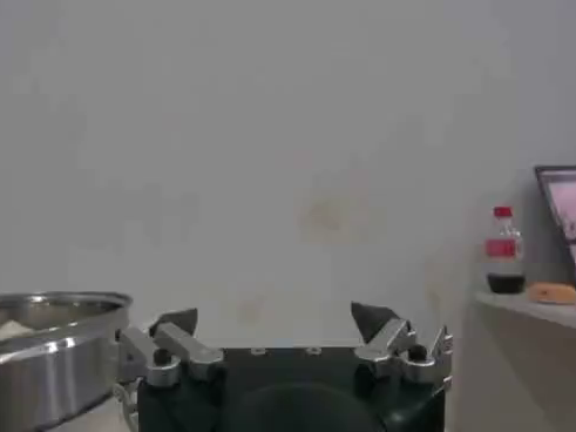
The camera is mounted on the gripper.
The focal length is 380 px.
**Where along the depth axis is the surface at (401, 69), counting from the camera? Round it.**
84 cm

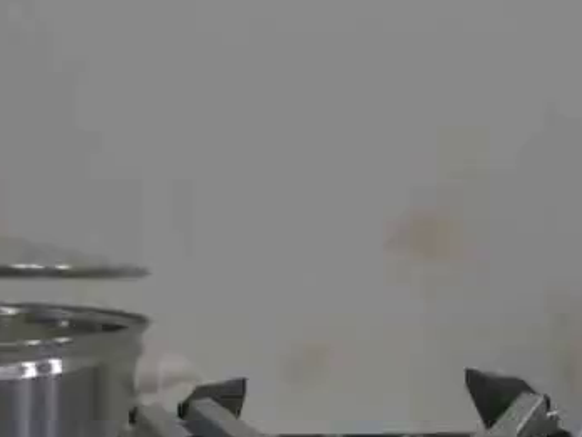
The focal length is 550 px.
**Where along the depth axis is the surface at (350, 118), counting from the camera? Round it.**
77 cm

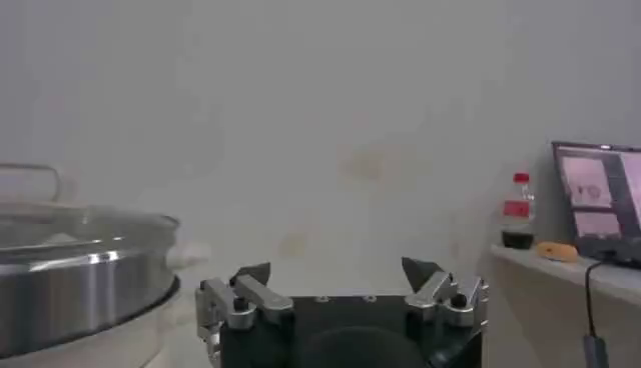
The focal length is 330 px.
**Where along the depth axis is the surface at (332, 158), counting from the camera? Round it.**
74 cm

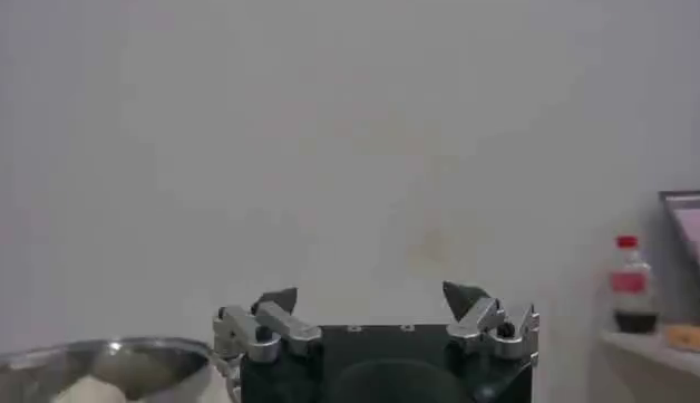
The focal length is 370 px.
**Where along the depth axis is the surface at (282, 151), counting from the camera? Round it.**
70 cm

